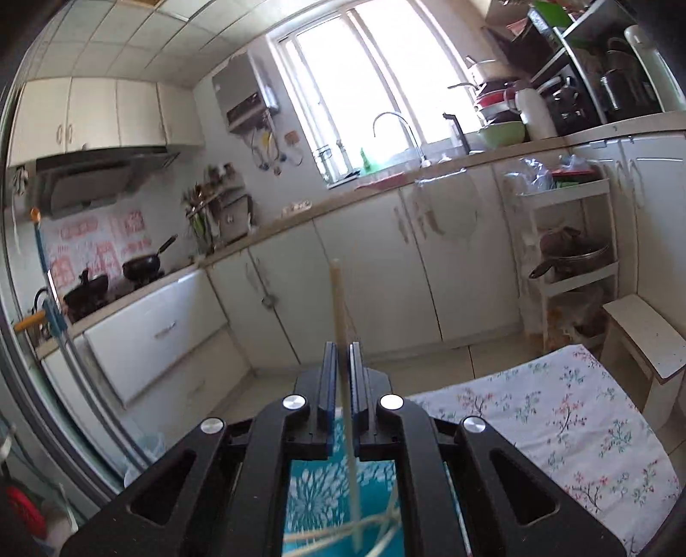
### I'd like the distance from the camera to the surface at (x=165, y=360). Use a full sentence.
The camera is separated from the surface at (x=165, y=360) by 3.1 feet.

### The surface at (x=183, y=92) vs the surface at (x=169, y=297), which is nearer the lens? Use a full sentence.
Between the surface at (x=183, y=92) and the surface at (x=169, y=297), the one that comes first in depth is the surface at (x=169, y=297).

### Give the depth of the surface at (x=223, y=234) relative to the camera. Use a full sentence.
The camera's distance to the surface at (x=223, y=234) comes out to 5.4 feet.

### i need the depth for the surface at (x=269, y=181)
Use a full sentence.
The surface at (x=269, y=181) sits 5.2 feet from the camera.

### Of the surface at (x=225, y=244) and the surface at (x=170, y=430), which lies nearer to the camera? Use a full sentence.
For the surface at (x=225, y=244) versus the surface at (x=170, y=430), closer to the camera is the surface at (x=170, y=430).

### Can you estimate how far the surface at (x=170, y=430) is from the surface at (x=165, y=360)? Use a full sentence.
The direct distance between the surface at (x=165, y=360) and the surface at (x=170, y=430) works out to 1.1 feet.

